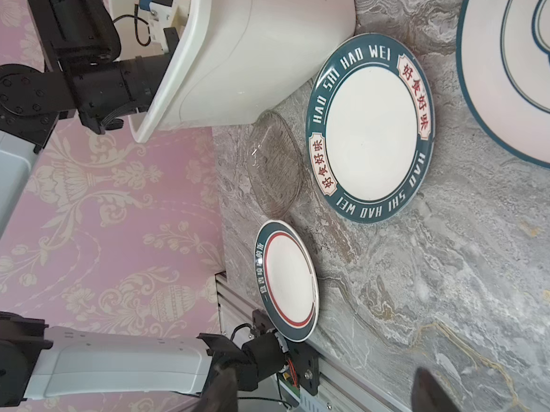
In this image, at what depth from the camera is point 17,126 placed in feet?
1.112

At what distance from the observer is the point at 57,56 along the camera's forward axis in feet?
1.178

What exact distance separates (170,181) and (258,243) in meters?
0.308

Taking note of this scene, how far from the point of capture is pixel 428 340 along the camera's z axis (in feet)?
1.003

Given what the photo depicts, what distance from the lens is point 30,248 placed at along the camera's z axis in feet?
2.156

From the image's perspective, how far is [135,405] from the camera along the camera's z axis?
0.775 metres

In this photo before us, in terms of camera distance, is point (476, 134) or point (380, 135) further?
point (380, 135)

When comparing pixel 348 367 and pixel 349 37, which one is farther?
pixel 348 367

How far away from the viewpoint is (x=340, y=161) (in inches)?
14.71

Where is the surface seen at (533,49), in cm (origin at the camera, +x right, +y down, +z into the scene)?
(17.8, -10.1, 19.5)

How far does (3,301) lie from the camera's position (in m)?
0.647

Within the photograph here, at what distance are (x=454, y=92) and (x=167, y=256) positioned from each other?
0.686 meters

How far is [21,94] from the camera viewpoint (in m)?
0.338

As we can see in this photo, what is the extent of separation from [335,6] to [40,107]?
0.301 meters

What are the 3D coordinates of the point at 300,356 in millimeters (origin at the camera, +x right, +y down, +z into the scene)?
(44, 226, 511)

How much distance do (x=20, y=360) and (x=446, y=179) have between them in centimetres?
43.5

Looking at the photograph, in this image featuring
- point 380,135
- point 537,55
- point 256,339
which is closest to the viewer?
point 537,55

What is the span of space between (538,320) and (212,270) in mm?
716

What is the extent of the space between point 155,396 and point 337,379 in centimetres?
53.8

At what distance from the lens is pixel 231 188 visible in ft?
2.208

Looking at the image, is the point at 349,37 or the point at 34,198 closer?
the point at 349,37

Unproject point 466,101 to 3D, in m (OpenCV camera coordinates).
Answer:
(0.148, -0.076, 0.226)

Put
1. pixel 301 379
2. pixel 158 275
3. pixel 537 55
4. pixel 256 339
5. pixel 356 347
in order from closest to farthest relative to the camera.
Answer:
pixel 537 55 → pixel 356 347 → pixel 301 379 → pixel 256 339 → pixel 158 275
